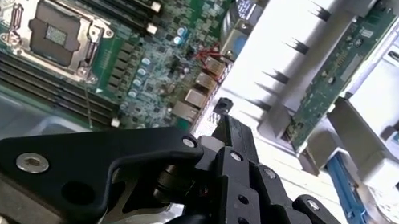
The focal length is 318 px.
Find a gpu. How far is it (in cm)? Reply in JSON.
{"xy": [330, 85], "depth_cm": 30.6}
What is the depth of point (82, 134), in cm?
8.6
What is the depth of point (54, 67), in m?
0.34
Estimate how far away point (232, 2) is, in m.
0.30
